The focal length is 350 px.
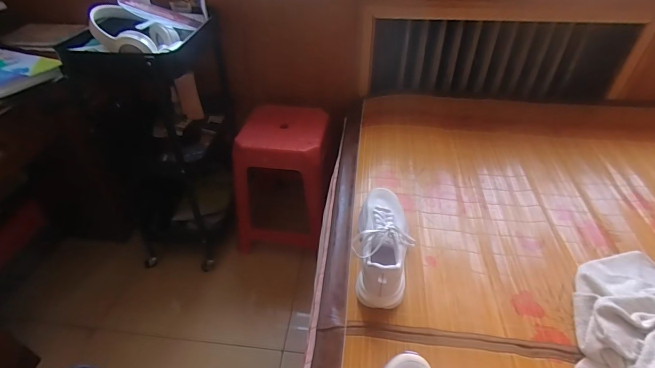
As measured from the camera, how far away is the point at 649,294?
23.86 inches

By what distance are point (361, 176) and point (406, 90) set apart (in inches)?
26.84

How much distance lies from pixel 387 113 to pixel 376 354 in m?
0.824

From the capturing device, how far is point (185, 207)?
1.195 m

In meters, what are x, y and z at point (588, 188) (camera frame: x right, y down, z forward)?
(0.681, 0.010, 0.917)

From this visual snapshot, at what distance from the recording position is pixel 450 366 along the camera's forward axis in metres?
0.554

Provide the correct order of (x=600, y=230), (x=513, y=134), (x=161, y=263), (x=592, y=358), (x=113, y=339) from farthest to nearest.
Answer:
(x=161, y=263)
(x=113, y=339)
(x=513, y=134)
(x=600, y=230)
(x=592, y=358)

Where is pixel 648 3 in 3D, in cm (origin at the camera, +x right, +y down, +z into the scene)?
(102.6, -57.7, 112.2)

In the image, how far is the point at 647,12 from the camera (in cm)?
113.8

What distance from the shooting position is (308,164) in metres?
1.109

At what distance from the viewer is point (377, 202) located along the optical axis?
74.3 cm

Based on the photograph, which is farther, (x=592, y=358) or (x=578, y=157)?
(x=578, y=157)

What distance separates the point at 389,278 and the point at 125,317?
44.25 inches

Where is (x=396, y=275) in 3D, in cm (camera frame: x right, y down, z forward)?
(11.5, 15.3, 58.7)

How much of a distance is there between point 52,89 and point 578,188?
1.529 m

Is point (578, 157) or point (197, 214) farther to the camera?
point (197, 214)

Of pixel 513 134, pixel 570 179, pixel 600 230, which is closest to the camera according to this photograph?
pixel 600 230

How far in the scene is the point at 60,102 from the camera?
1.110 m

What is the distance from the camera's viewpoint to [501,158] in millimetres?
1001

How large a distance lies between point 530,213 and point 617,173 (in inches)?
14.29

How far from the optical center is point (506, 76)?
1396 mm

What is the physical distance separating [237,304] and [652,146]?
154.8cm

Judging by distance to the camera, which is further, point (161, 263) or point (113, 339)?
point (161, 263)
